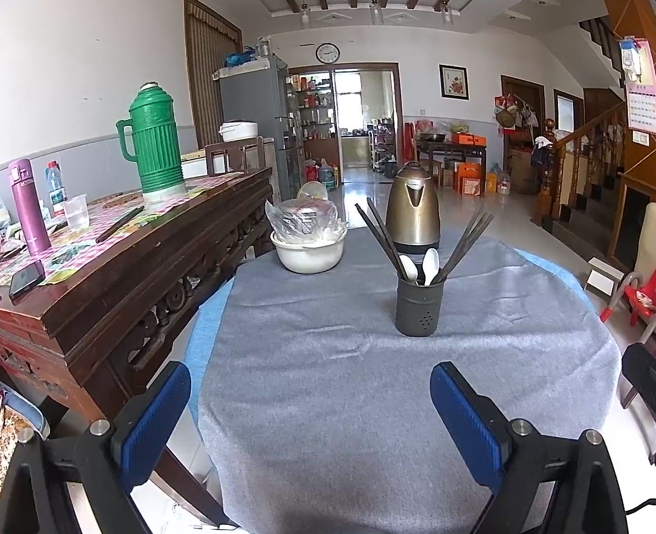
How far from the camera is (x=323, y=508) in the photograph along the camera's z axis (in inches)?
9.14

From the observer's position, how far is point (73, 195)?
1.053 m

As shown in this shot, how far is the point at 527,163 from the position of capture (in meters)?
3.819

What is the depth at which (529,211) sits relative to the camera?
10.661ft

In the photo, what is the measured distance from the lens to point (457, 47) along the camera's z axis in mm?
3493

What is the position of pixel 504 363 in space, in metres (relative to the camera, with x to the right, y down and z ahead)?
(0.281, 0.146, 0.390)

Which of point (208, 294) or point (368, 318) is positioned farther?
point (208, 294)

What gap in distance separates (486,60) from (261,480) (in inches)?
220.16

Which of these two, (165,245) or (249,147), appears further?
(249,147)

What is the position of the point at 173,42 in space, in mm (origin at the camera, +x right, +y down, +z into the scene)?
(-1248, -1931, 1720)

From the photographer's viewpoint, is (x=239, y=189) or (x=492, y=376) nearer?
(x=492, y=376)

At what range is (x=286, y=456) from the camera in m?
0.292

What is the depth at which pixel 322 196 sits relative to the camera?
9.341 feet

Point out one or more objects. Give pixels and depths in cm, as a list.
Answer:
- grey holder (420, 306): 44.3 cm
- kettle (411, 209): 72.2 cm
- cloth-covered bench (337, 384): 39.2 cm

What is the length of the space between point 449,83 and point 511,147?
4.881ft

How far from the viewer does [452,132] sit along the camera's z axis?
408.1cm

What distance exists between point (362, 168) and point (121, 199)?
4.463 m

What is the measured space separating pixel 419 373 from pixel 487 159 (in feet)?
16.491
